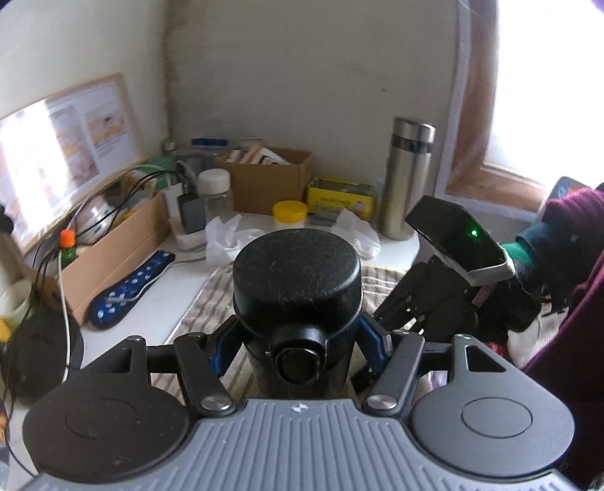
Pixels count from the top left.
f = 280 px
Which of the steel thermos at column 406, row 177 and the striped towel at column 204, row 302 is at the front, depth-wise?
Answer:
The striped towel
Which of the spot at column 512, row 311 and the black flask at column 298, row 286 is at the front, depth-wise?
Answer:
The black flask at column 298, row 286
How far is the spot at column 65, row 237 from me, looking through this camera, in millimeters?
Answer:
292mm
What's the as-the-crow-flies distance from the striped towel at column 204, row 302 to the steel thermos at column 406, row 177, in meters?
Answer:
0.406m
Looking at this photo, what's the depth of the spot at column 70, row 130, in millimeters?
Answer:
364mm
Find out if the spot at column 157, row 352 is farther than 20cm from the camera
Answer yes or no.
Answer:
No
